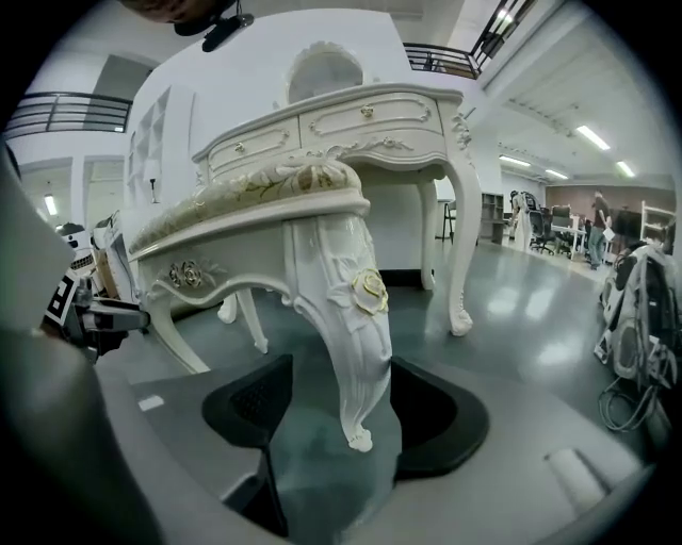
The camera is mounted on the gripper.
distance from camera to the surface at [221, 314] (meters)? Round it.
0.62 meters
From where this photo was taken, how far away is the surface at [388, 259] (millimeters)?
852 millimeters
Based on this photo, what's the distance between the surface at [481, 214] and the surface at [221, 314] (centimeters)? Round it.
103 centimeters
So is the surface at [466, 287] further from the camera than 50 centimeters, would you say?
yes
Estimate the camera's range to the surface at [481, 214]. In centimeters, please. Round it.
33 centimeters
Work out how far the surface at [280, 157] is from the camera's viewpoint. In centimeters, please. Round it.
40 centimeters
